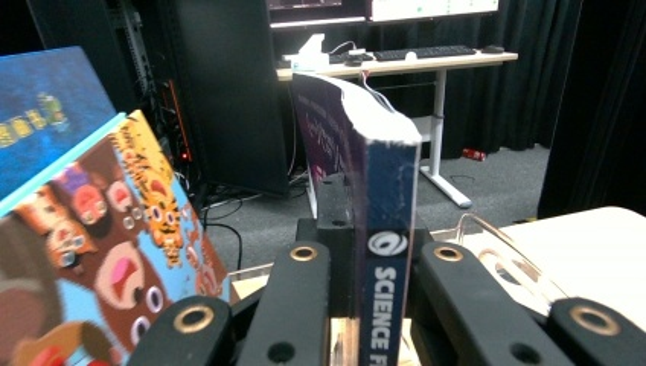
Need depth of the blue-covered book seen at 46,115 from the camera. Round it.
13 centimeters

What's the depth of the spot at pixel 579,241 in this frame? Round it.
45 centimeters

Where along the depth axis is the blue-spined book seen at 386,252, counting from the camera? Round it.
6 centimeters

Let me know the depth of the animal-patterned book seen at 115,229. Round it.
13 centimeters

